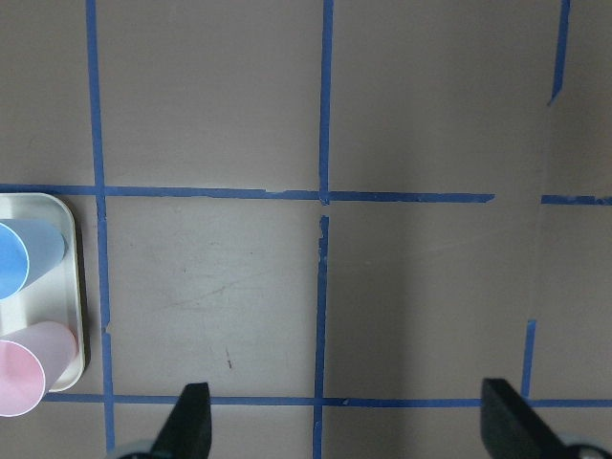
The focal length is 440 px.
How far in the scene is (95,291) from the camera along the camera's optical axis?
49.2 centimetres

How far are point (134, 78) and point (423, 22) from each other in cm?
30.3

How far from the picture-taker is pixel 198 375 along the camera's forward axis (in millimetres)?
509

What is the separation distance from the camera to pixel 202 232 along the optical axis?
0.484m

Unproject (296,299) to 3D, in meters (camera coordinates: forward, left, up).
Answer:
(0.498, 0.013, -0.077)

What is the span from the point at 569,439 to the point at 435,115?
41.8cm

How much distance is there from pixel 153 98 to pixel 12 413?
13.22 inches

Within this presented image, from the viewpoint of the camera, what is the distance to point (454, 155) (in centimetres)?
47.7

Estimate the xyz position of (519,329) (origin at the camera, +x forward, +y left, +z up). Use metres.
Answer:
(0.507, -0.241, -0.112)

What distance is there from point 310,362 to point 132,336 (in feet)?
0.668

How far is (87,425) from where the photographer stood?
515 mm

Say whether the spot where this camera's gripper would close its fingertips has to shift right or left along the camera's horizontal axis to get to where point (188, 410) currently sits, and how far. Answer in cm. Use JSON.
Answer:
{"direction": "left", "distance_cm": 4.7}

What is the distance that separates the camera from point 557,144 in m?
0.477

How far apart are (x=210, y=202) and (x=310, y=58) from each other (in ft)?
0.601

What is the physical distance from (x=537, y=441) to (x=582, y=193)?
0.457 metres

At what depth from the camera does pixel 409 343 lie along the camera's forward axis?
50.8 centimetres

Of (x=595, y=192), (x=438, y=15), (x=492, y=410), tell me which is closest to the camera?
(x=492, y=410)

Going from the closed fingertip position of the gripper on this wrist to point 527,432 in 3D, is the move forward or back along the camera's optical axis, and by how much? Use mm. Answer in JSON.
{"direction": "back", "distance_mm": 47}

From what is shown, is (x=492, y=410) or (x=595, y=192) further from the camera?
(x=595, y=192)

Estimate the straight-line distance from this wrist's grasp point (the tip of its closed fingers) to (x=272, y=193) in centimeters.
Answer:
33.8

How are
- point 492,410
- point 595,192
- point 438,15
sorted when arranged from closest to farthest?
1. point 492,410
2. point 438,15
3. point 595,192

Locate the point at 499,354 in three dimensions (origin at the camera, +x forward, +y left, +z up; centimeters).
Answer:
(51.1, -22.0, -14.2)

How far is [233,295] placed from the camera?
496mm

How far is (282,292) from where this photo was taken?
1.627ft

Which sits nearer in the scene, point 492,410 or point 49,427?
point 492,410

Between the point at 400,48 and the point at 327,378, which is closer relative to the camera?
the point at 400,48

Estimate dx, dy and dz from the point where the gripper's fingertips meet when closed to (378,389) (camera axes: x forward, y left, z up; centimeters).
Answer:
(35.5, -6.8, -12.7)
